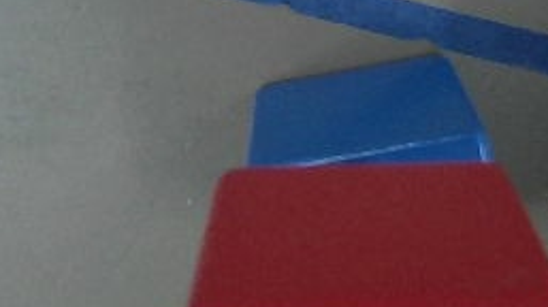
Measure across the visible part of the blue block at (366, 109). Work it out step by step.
Real size ≈ 5.1 cm
Edges: (255, 112), (475, 107)
Size in pixels = √((475 - 255)² + (112 - 107)²) = 220 px
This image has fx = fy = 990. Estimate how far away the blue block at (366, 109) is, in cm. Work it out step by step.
Depth = focal length × real size / size in pixels = 990 × 5.1 / 220 = 22.9 cm
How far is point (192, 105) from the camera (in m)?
0.246
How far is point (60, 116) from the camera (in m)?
0.246
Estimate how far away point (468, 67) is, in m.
0.243
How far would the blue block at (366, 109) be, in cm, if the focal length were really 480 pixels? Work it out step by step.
Depth = focal length × real size / size in pixels = 480 × 5.1 / 220 = 11.1 cm
